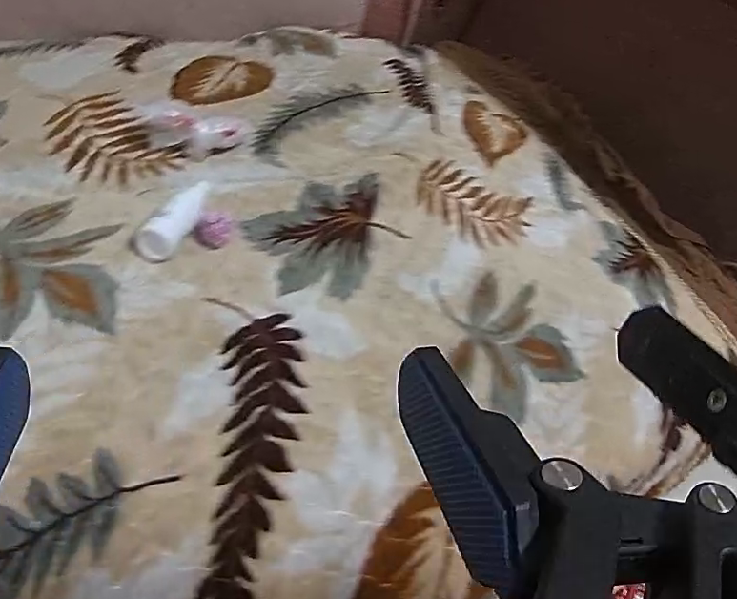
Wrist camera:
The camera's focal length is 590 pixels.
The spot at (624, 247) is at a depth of 0.631 m.
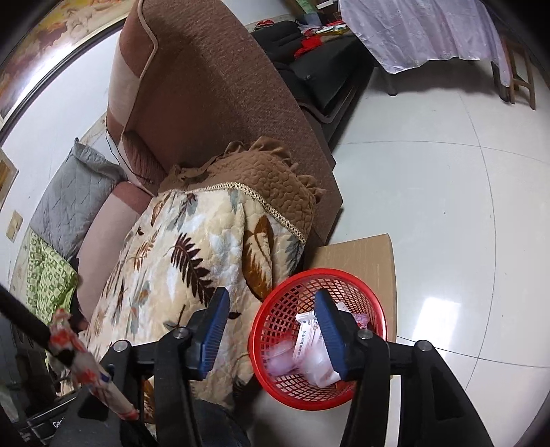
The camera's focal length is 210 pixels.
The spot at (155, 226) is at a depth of 0.577 m.
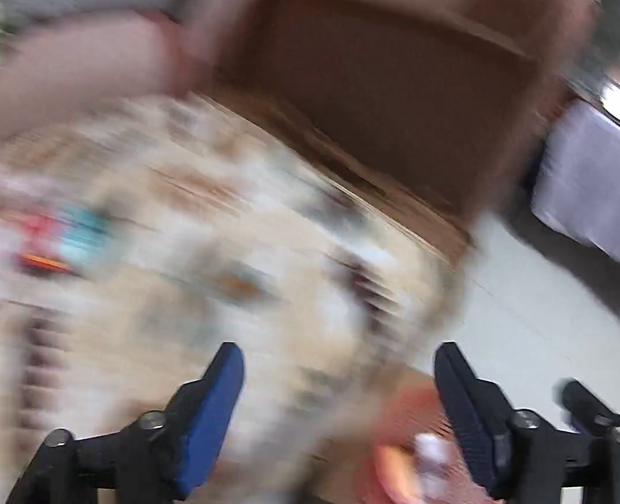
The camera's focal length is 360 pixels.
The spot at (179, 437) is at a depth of 0.078 m.
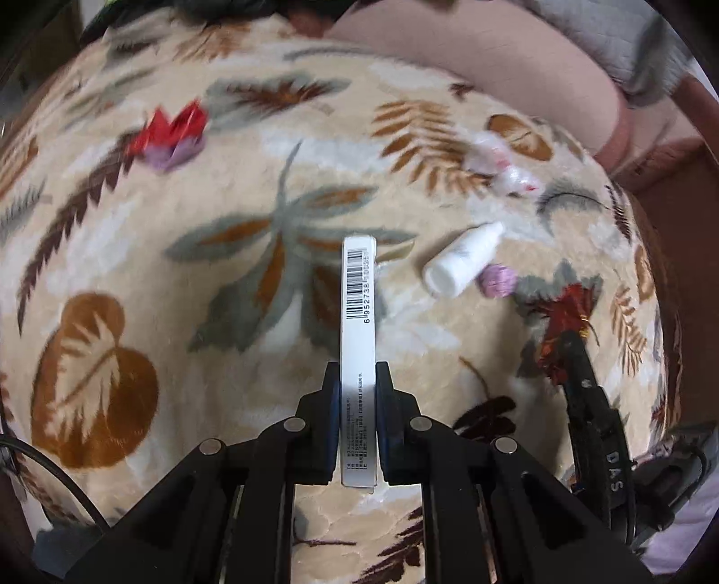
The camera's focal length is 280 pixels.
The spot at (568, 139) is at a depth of 0.362 m.
